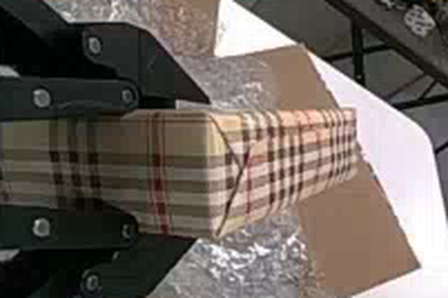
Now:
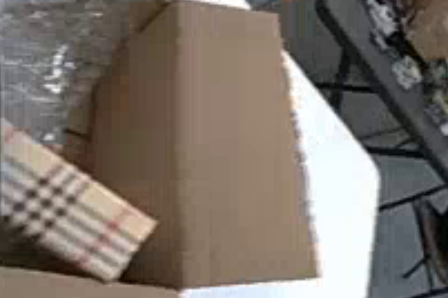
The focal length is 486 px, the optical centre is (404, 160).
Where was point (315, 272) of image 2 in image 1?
[415, 265]
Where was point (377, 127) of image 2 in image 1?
[404, 81]
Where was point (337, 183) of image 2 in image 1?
[395, 158]
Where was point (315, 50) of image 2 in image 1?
[323, 24]
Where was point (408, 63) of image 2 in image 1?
[418, 11]
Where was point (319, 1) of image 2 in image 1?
out of view
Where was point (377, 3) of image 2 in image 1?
out of view
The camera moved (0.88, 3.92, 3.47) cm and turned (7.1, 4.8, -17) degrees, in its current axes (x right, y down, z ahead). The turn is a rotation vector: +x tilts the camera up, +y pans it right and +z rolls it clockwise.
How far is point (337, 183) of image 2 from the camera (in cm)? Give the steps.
Match in image 1: (395, 158)
Lens distortion: small
With the camera's turn undone = (395, 158) rotated by (-7.1, -4.8, 17) degrees = (346, 209)
Parallax in y = 209 - 183 = 26 px
Pixels from centre = 209 - 160 = 49 px
Depth = (focal length × move down - pixels from centre × move ahead) / parallax = (486 × 3.92 - 49 × 3.47) / 26 = (1905.12 - 170.03) / 26 = 1735.09 / 26 = 66.7 cm
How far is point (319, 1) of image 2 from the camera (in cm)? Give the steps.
Match in image 1: out of view, so can't triangulate
Depth by eye ≈ 123.4 cm
